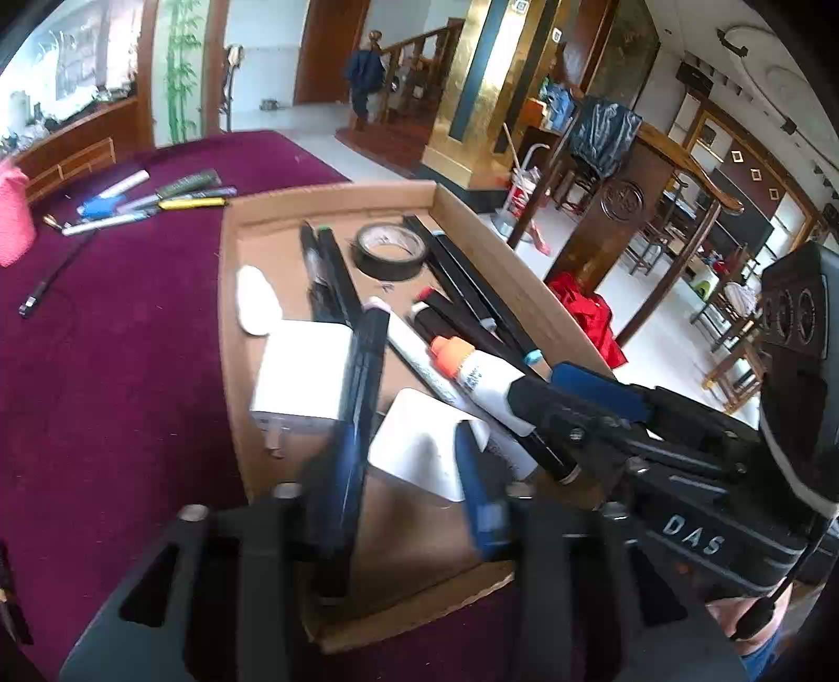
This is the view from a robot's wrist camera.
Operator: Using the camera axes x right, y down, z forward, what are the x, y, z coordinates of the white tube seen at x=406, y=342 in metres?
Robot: 0.002, -0.002, 0.194
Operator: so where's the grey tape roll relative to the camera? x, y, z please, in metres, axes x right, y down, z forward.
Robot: -0.002, -0.085, 0.272
